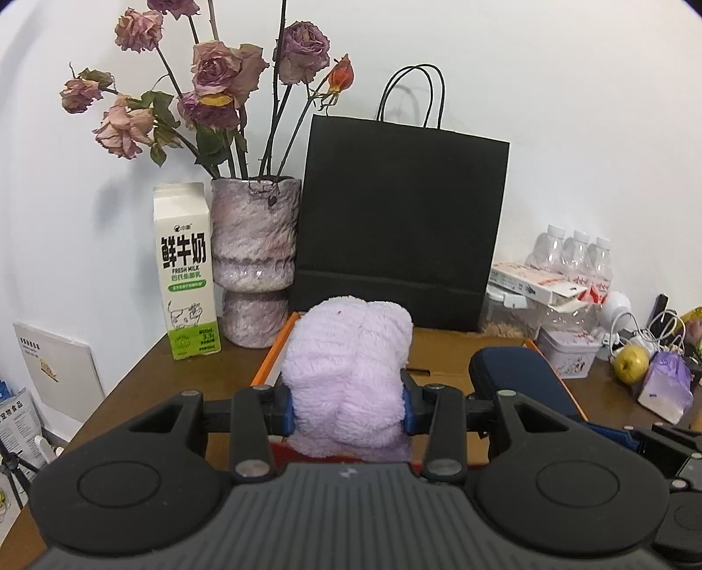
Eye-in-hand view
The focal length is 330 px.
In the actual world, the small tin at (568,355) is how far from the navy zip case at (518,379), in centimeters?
About 35.8 cm, straight-line.

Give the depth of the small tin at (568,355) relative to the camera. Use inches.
The camera is 16.5 in from the small tin at (568,355).

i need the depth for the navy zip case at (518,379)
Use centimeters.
Roughly 16.4 cm.

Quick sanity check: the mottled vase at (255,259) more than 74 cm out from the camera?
nope

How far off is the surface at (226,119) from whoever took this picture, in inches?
Somewhere near 11.4 in.

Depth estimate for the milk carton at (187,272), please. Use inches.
Close to 14.8 in.

